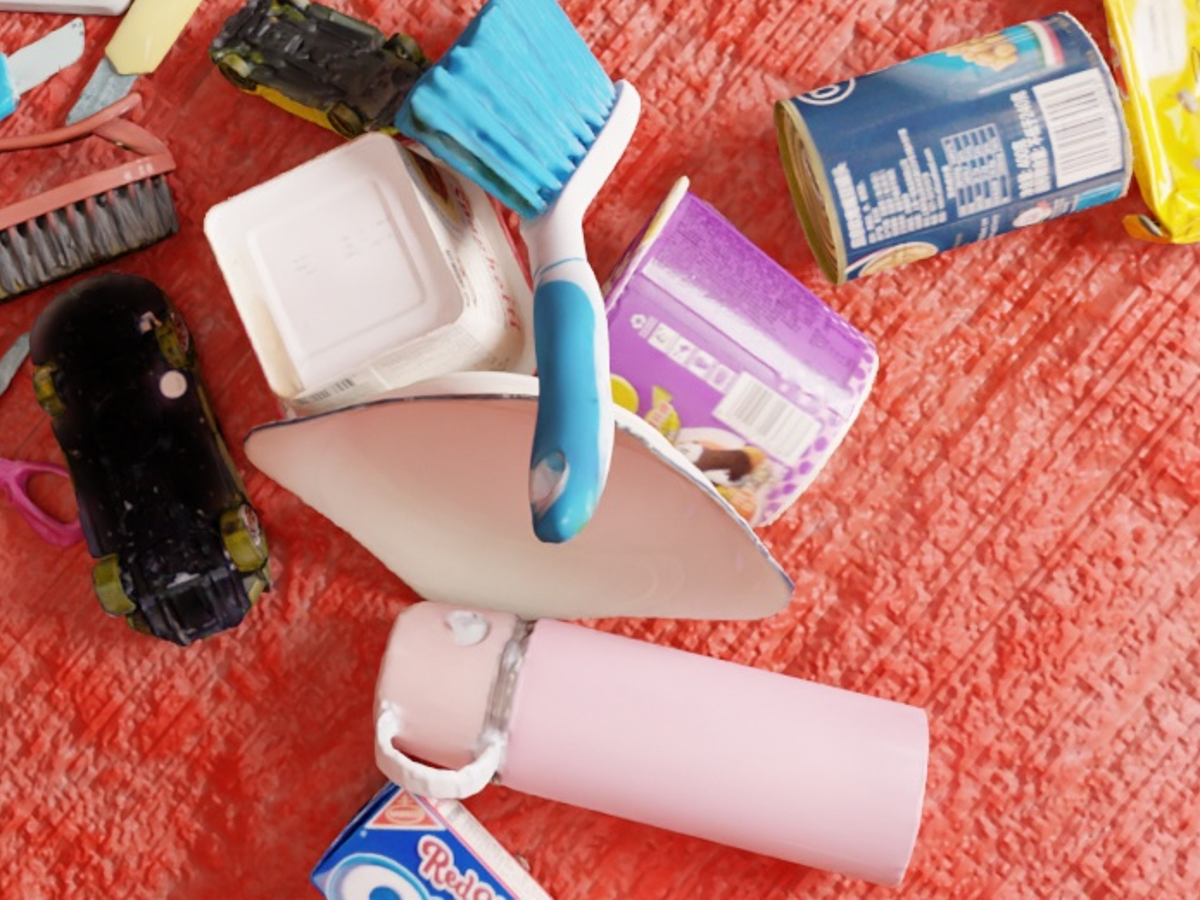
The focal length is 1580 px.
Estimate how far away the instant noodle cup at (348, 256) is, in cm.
60.9
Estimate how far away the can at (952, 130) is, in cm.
59.9
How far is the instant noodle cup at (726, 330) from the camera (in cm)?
59.5
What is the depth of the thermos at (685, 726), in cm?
58.8
